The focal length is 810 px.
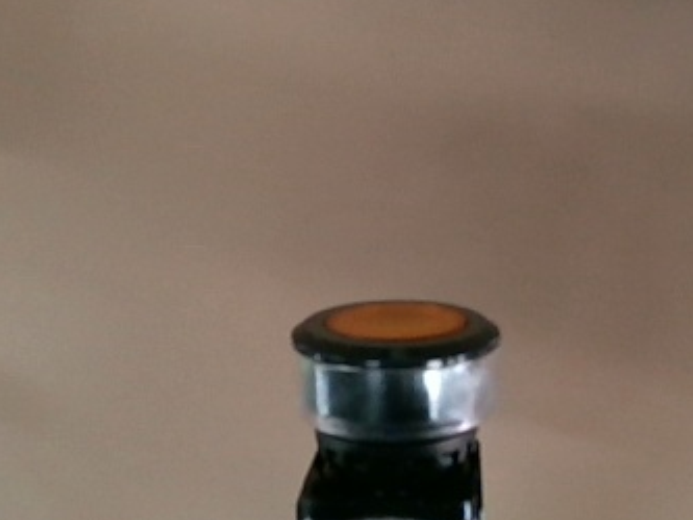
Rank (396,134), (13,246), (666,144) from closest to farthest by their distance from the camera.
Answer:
(666,144), (396,134), (13,246)

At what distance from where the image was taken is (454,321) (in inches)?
5.64

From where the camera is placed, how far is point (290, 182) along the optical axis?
1.445 ft

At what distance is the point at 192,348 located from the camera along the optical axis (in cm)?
53.1

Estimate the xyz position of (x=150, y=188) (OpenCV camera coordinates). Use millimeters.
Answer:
(-108, -40, 473)

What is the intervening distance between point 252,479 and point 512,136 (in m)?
0.33

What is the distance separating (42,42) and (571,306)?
31.0cm

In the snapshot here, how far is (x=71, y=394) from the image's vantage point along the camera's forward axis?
1.943 feet

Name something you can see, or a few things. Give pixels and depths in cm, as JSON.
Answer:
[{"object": "switch", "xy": [396, 410], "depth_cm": 12.1}]

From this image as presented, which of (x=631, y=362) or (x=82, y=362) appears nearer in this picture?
(x=631, y=362)

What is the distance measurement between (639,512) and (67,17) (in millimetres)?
437

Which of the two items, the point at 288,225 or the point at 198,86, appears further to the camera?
the point at 288,225

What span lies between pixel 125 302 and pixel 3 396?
0.16 metres

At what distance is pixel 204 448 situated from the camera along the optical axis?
58.2 centimetres

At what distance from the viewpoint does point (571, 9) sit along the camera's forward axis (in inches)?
13.66

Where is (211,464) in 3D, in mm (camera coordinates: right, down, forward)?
(-95, 147, 590)

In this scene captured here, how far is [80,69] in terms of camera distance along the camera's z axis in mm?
445

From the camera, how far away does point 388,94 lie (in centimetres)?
39.6
